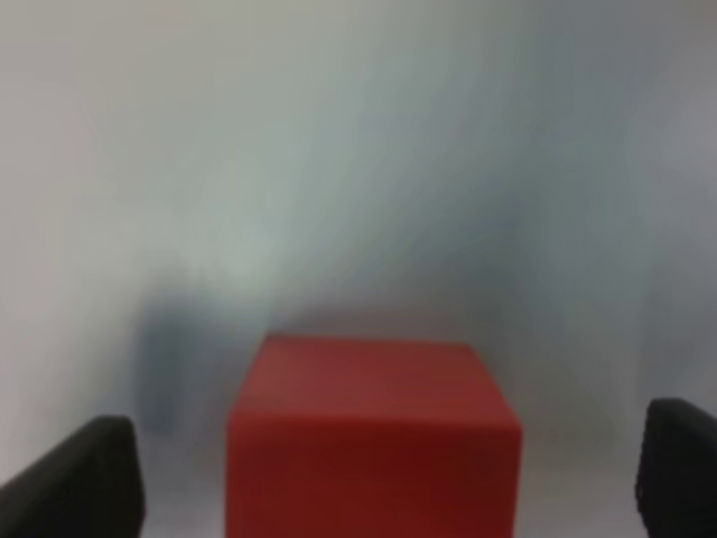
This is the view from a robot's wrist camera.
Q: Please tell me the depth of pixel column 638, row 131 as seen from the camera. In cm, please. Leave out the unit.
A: 13
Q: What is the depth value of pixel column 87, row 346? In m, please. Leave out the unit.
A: 0.13
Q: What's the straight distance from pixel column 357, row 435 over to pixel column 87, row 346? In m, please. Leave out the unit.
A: 0.06
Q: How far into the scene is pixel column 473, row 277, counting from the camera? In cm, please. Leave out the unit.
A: 13
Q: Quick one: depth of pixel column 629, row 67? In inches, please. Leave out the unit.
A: 5
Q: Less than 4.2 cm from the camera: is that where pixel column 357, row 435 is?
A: No.
